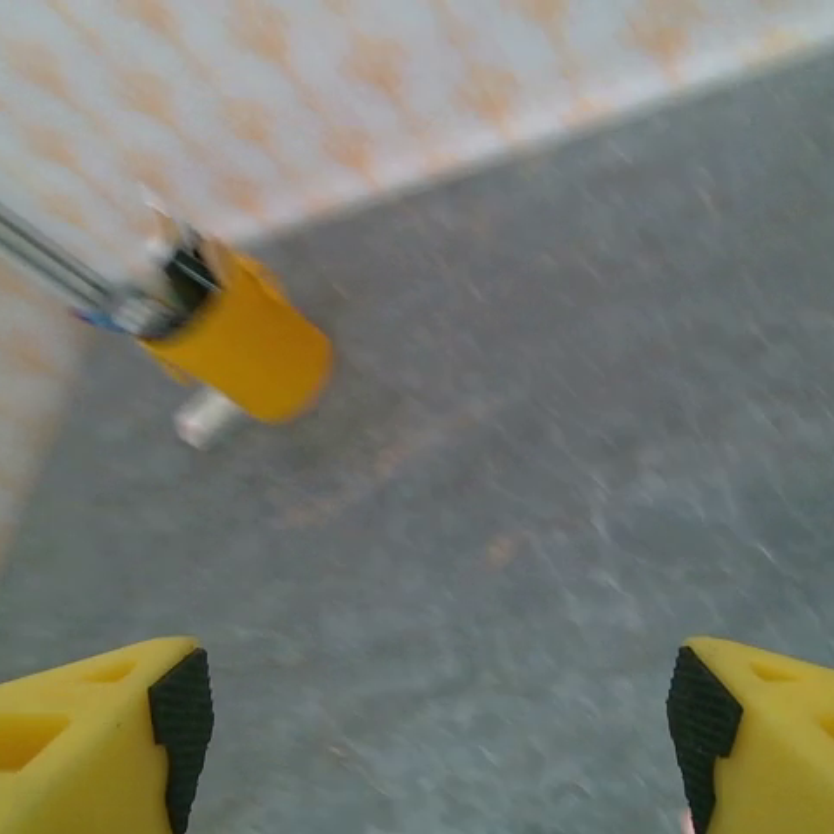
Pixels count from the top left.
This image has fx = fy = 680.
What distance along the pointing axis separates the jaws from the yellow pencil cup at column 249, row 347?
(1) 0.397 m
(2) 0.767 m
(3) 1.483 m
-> 1
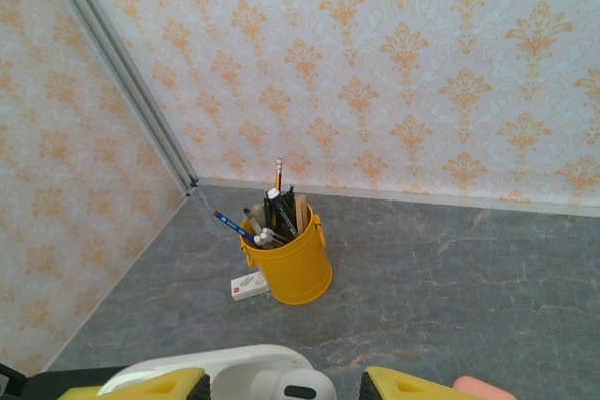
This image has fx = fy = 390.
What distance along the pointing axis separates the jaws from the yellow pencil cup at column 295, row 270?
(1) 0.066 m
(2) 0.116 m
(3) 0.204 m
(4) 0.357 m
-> 4
